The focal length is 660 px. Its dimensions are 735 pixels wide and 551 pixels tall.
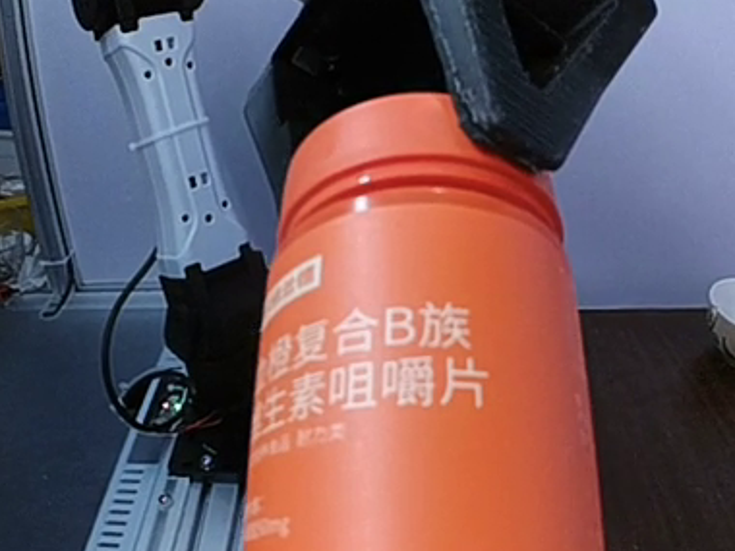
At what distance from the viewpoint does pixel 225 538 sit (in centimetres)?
44.7

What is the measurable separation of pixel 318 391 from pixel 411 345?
13 millimetres

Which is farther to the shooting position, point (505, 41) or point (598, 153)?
point (598, 153)

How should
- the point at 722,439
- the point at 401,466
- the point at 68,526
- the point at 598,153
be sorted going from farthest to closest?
the point at 598,153
the point at 722,439
the point at 68,526
the point at 401,466

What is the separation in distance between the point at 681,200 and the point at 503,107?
706 mm

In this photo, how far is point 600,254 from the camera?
74.0cm

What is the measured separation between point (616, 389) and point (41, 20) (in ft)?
2.320

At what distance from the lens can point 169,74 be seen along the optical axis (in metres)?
0.449

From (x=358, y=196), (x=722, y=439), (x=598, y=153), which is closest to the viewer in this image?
(x=358, y=196)

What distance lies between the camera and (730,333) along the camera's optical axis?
1.889 feet

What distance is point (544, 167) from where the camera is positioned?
0.324 ft

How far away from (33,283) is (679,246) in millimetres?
803

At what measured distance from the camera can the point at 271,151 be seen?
0.526 feet

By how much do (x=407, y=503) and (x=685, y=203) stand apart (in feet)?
2.456

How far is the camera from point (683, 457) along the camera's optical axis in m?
0.502

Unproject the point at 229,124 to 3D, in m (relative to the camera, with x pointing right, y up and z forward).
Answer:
(-0.151, 0.164, 0.693)

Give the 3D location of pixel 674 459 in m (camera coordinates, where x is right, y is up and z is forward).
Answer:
(0.260, -0.154, 0.500)

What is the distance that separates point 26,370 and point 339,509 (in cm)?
66.4

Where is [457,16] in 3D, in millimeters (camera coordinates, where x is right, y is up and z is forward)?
(15, 44, 105)

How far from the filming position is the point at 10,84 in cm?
63.5

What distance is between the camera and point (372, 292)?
8.3 cm

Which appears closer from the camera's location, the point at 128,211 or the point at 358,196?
the point at 358,196
